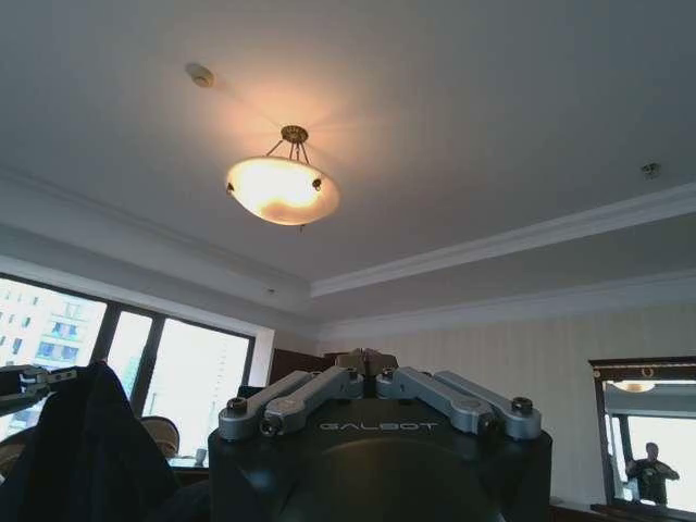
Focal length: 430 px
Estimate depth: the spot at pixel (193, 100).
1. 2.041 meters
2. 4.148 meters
1
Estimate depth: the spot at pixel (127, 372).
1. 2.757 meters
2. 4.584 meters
2
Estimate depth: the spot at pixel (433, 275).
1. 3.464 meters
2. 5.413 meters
1
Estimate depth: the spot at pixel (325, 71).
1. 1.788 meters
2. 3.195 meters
1
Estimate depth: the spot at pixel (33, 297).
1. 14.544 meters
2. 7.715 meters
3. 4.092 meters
3
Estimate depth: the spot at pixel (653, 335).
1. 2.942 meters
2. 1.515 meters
1
